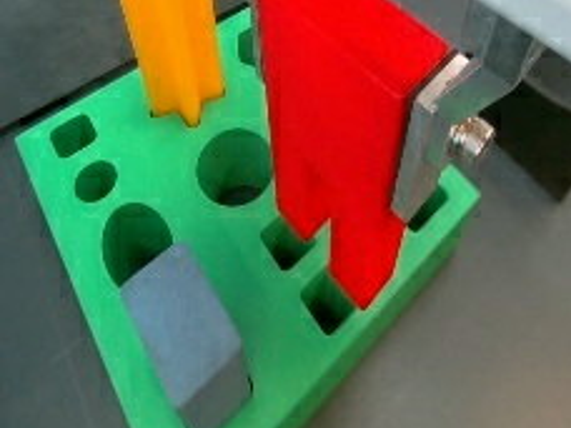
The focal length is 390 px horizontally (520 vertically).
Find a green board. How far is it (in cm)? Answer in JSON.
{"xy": [113, 183], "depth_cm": 27.3}
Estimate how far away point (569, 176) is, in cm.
31.6
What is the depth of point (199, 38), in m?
0.26
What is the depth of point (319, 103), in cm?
13.4
